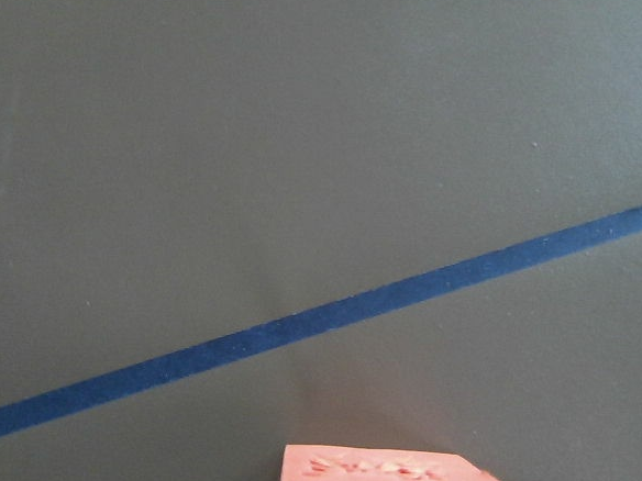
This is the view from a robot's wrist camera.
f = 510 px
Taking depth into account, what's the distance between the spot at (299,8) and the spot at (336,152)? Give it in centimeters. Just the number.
6.3
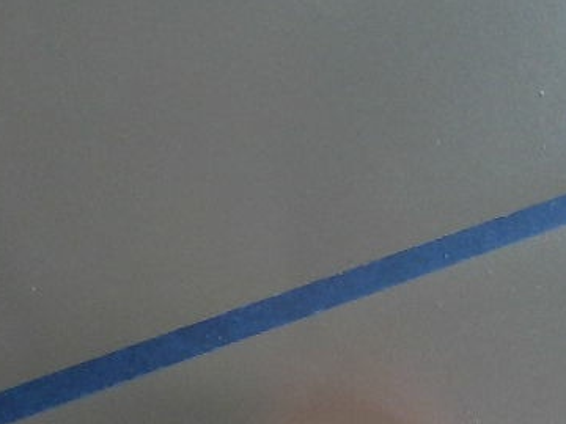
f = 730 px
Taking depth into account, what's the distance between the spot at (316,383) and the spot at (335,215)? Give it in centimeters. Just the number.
5.4
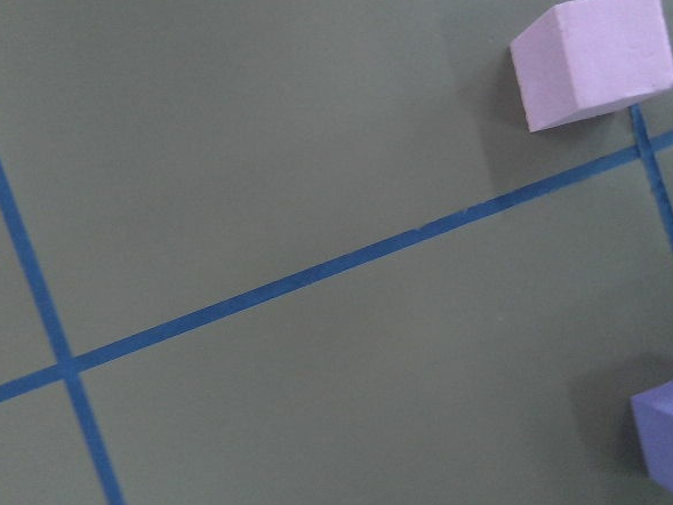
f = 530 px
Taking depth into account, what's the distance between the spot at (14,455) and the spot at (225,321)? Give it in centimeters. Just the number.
14.6
